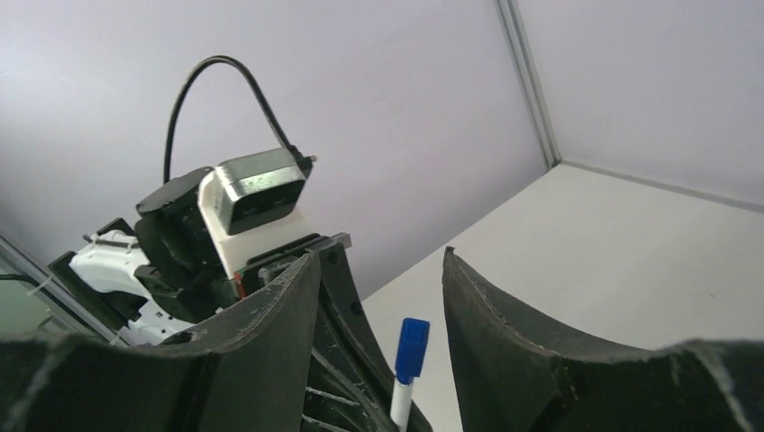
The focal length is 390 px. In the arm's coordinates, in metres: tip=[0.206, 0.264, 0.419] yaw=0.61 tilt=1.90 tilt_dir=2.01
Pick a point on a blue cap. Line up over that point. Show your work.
Blue cap: at (414, 330)
Going straight down, the gripper lands at: (425, 330)
Error right in the picture ≈ -0.005 m
Error up in the picture ≈ 0.001 m
Picture right, in the arm's axes = (cos(yaw), sin(yaw)) = (cos(0.61), sin(0.61)) = (0.820, 0.573)
Picture up, in the arm's axes = (-sin(yaw), cos(yaw)) = (-0.573, 0.820)
Move = error right * picture right + error up * picture up = -0.005 * (0.820, 0.573) + 0.001 * (-0.573, 0.820) = (-0.005, -0.002) m
Goal = tip + move = (0.206, 0.264) + (-0.005, -0.002) = (0.201, 0.262) m
Length of the move = sqrt((-0.005)^2 + (-0.002)^2) = 0.005 m
Lined up to begin with (within 0.02 m)? 0.005 < 0.02, so yes
